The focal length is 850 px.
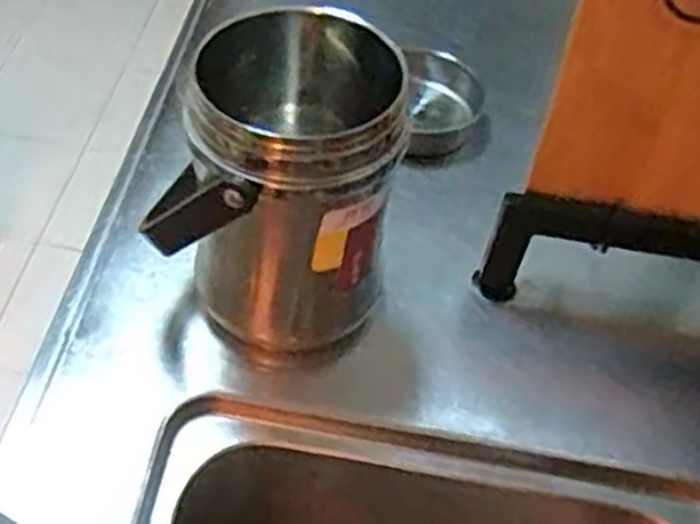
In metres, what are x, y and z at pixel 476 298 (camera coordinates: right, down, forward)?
(0.095, 0.027, 0.659)

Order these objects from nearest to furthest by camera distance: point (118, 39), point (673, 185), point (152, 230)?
point (152, 230), point (673, 185), point (118, 39)

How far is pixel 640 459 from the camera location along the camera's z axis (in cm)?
59.1

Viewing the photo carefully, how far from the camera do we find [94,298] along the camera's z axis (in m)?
0.631

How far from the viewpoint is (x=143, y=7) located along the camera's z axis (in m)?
2.520

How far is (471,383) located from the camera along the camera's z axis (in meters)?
0.608

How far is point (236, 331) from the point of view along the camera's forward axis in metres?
0.589

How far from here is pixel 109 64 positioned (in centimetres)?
235.1

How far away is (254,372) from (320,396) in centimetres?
4.9

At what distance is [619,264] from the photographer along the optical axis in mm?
679

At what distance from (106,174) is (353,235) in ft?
5.544

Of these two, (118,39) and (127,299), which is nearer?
(127,299)

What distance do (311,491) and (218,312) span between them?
0.706 feet

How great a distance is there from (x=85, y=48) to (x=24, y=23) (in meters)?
0.247

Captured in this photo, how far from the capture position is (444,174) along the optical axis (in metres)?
0.752

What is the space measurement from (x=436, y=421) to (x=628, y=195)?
0.765 feet

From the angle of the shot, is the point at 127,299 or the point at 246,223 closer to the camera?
the point at 246,223

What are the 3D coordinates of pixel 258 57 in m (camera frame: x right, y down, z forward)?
(-0.058, -0.130, 0.538)

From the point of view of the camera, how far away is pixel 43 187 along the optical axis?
2055mm

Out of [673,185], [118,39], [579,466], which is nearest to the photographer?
[579,466]

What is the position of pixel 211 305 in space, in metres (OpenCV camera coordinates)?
(-0.097, 0.030, 0.589)

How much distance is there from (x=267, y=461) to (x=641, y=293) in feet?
1.089

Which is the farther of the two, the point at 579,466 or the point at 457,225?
the point at 457,225
